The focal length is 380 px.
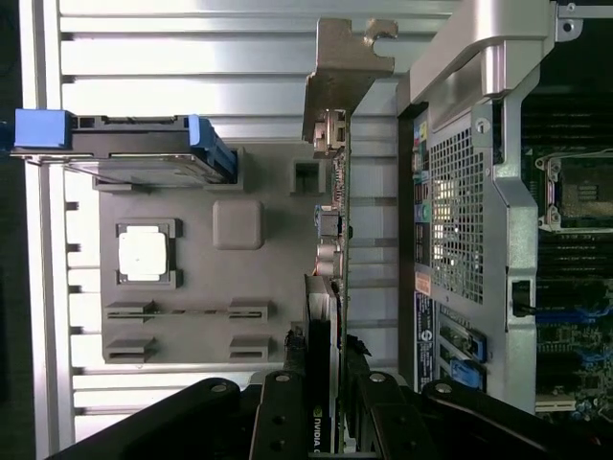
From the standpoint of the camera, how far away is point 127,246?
0.338m

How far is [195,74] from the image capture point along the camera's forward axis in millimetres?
359

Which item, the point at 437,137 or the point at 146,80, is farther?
the point at 146,80

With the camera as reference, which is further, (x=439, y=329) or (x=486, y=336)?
(x=439, y=329)

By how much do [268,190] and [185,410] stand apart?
0.921 ft

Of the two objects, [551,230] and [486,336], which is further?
[551,230]

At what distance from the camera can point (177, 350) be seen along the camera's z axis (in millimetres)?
357

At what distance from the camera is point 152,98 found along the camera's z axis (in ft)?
1.176

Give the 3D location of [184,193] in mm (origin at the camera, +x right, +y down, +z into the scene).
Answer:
(-113, -39, 352)

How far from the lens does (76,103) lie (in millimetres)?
357

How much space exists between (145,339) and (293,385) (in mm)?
298

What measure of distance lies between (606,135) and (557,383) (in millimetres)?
238

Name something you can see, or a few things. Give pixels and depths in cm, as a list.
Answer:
- gpu [330,231]: 15.2 cm

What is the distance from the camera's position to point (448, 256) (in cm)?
27.6

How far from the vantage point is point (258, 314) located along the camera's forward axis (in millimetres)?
336

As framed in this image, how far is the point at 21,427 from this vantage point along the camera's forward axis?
1255 millimetres

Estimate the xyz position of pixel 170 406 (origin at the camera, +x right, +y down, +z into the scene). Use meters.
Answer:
(-0.033, 0.042, 0.090)

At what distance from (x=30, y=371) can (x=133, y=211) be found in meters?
1.273
